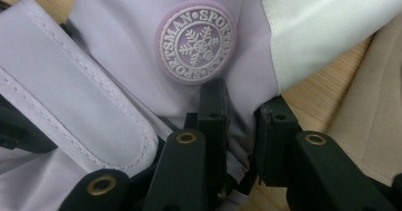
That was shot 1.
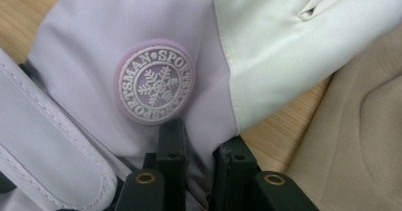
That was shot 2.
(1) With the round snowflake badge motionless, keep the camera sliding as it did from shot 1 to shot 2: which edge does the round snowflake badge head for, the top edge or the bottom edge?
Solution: the bottom edge
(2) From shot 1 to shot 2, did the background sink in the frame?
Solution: yes
